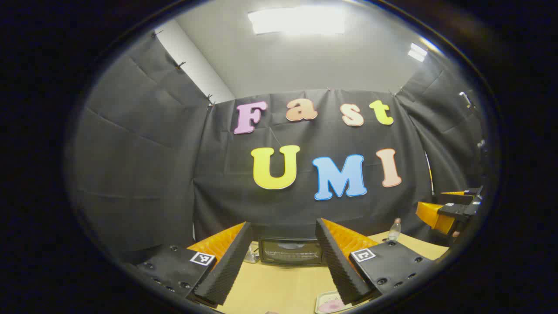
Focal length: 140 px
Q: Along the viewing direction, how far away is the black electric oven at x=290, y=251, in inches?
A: 20 inches
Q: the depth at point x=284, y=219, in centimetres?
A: 85 centimetres
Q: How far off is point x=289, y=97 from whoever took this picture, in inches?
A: 47 inches
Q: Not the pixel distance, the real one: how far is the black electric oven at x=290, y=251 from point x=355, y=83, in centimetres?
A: 294 centimetres
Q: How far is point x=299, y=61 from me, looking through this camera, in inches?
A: 70 inches
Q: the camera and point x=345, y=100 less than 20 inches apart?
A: No
